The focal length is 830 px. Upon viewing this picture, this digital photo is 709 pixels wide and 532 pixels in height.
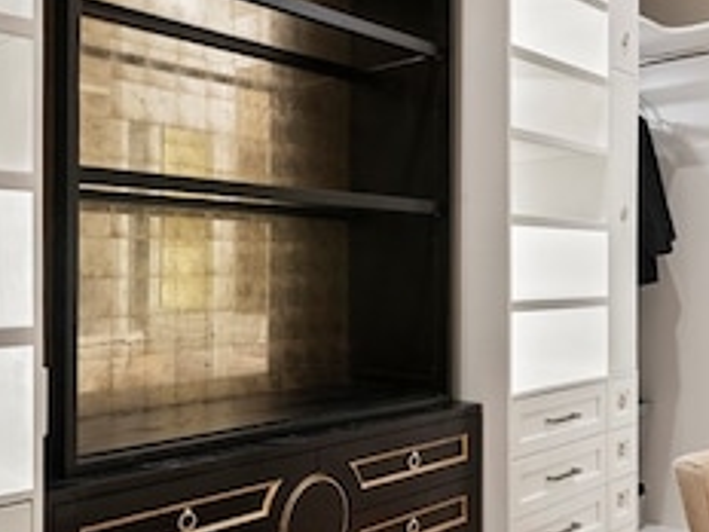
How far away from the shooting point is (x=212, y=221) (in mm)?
2334

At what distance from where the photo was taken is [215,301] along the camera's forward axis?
2.35 meters

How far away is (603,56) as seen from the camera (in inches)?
113

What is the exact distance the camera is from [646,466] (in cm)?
364

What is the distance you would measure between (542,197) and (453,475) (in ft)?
3.26

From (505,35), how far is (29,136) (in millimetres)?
1501

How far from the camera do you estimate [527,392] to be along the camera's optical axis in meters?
2.49

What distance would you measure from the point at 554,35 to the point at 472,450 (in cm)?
137

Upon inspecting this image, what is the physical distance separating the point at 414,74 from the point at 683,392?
1.88 metres

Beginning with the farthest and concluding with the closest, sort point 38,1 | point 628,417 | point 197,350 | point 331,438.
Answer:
1. point 628,417
2. point 197,350
3. point 331,438
4. point 38,1

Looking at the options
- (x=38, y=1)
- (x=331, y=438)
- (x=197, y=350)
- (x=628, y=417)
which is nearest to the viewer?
(x=38, y=1)

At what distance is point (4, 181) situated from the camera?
4.19 feet

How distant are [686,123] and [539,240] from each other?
3.53 feet

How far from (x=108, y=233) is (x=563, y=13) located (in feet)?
5.44

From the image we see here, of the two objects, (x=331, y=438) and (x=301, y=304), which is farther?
(x=301, y=304)

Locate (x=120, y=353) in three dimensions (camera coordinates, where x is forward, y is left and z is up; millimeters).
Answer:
(2107, 621, -226)

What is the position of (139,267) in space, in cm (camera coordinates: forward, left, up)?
(215, 58, 0)

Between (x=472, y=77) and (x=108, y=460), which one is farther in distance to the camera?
(x=472, y=77)

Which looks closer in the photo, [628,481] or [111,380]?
[111,380]

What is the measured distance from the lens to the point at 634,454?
302 cm

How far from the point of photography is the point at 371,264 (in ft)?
8.65

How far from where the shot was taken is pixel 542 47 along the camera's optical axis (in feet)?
9.04

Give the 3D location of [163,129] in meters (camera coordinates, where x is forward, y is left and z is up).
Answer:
(2.19, 0.53, 0.37)
